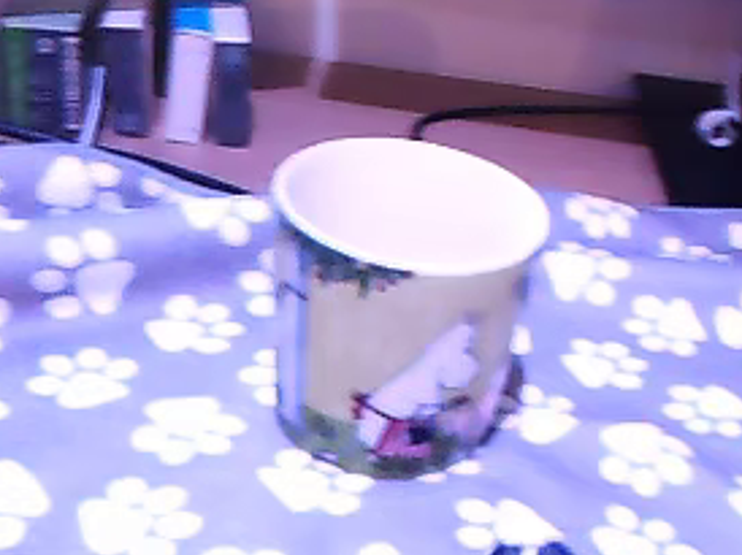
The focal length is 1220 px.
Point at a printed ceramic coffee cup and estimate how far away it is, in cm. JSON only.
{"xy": [356, 288], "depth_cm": 33.8}
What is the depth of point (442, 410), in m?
0.367
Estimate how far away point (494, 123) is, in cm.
64.3
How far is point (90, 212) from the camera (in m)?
0.422
